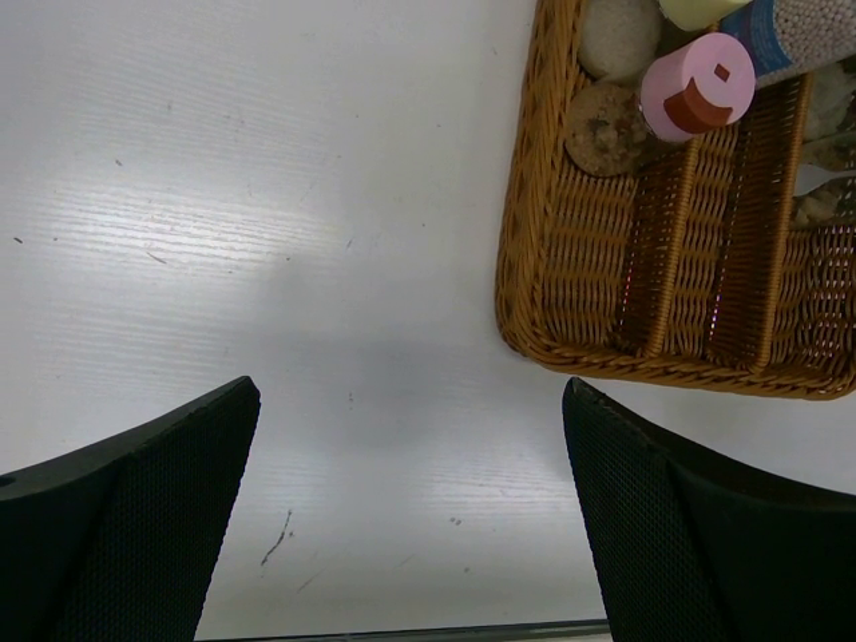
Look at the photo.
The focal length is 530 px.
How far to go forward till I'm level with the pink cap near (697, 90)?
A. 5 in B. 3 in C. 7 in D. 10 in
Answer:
C.
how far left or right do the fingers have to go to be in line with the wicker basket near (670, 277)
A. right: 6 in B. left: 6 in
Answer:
A.
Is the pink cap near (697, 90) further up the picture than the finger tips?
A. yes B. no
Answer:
A.
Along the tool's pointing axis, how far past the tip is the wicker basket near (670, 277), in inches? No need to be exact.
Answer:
6 in.
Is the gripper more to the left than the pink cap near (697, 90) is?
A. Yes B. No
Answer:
A.
